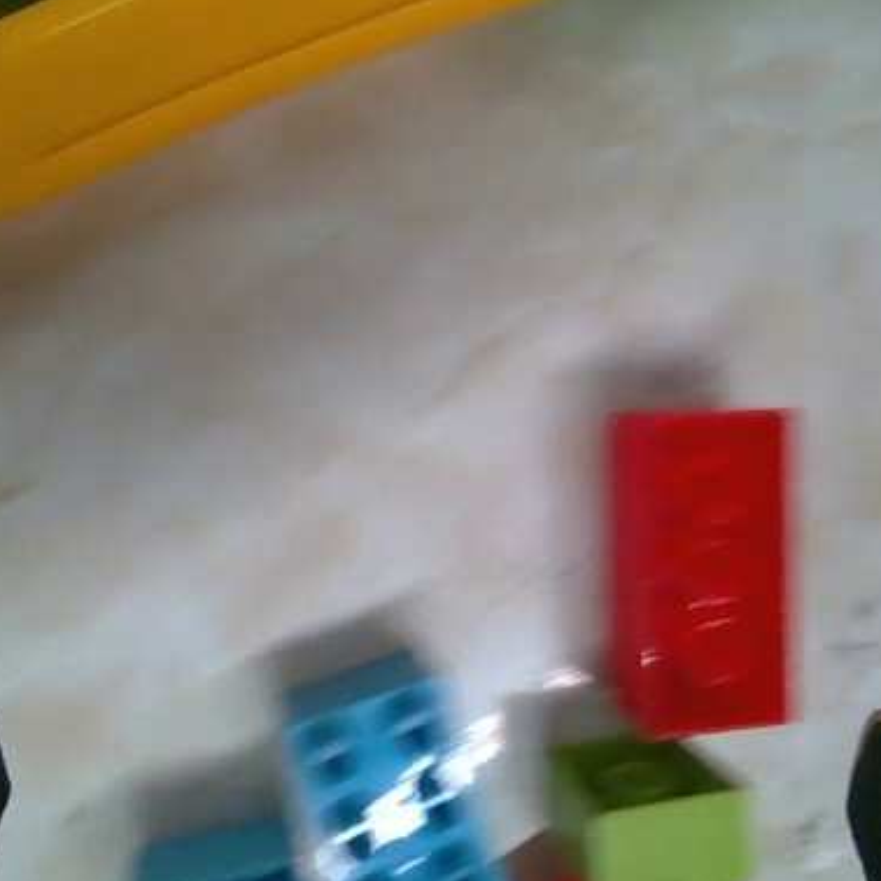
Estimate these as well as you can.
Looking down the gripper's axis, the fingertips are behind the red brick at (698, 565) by 8.0 cm.
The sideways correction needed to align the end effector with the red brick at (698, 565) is 5.4 cm right.
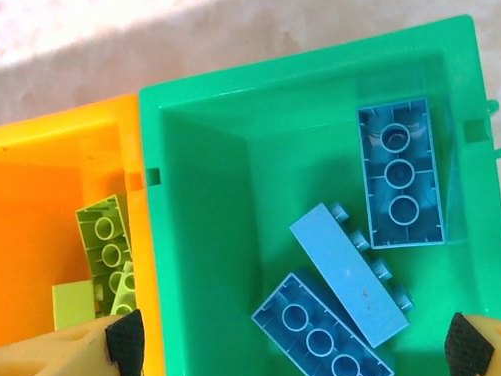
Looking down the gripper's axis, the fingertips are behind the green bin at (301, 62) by 6.9 cm.
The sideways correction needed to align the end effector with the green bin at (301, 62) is 0.3 cm right.
